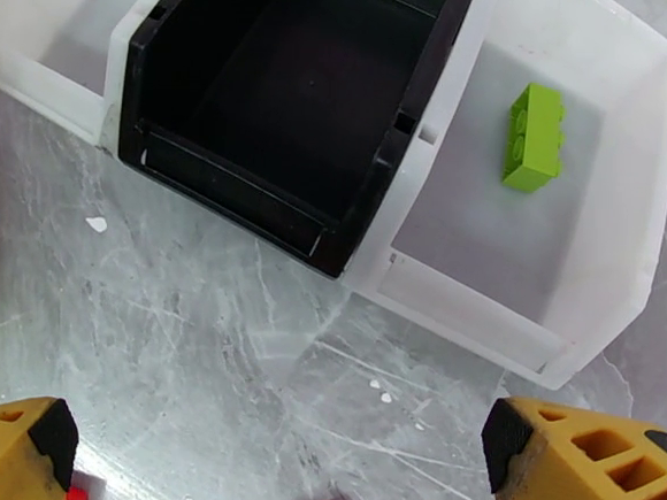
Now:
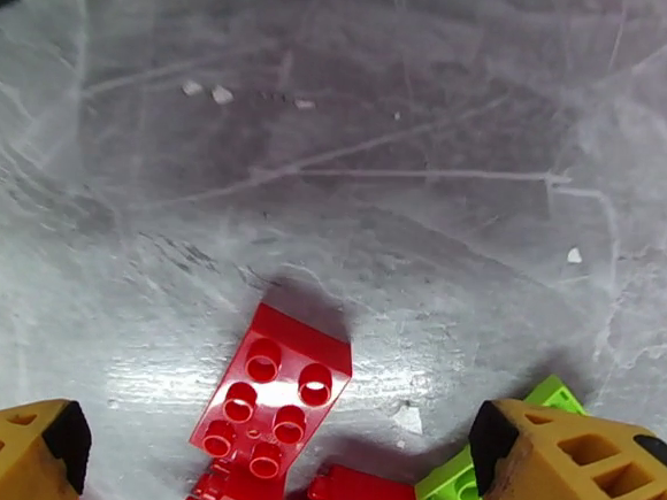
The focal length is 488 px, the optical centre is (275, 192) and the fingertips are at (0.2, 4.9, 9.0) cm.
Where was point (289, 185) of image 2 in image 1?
[384, 457]
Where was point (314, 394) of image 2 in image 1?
out of view
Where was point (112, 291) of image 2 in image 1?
[249, 448]
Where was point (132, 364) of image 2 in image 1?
[225, 488]
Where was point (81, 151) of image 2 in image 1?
[291, 370]
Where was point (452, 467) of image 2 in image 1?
out of view
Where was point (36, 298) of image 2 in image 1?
[190, 417]
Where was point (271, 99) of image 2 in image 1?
[407, 415]
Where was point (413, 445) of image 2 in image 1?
out of view
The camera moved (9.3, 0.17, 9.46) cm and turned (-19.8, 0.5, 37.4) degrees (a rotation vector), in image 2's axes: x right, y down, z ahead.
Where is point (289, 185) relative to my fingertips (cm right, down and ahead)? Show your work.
Same point in image 1: (384, 457)
Lens distortion: too large to triangulate
Depth ≈ 13.8 cm
Right of the camera = (x - centre x) · depth / focal length = (289 - 275) · 13.8 / 488 = 0.4 cm
Down from the camera = (y - centre y) · depth / focal length = (185 - 192) · 13.8 / 488 = -0.2 cm
Offset = (right, down, depth) - fingertips = (0.4, -0.2, 13.8) - (0.2, 4.9, 9.0) = (0.2, -5.1, 4.8) cm
Between the fingers? no
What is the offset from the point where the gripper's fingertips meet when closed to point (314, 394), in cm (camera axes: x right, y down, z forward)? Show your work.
Same point in image 1: out of view, so can't triangulate
Depth ≈ 12.6 cm
Right of the camera ≈ 1.1 cm
Down from the camera ≈ 5.6 cm
Offset = (right, down, depth) - fingertips = (1.1, 5.6, 12.6) - (0.2, 4.9, 9.0) = (0.9, 0.7, 3.6) cm
Between the fingers? no
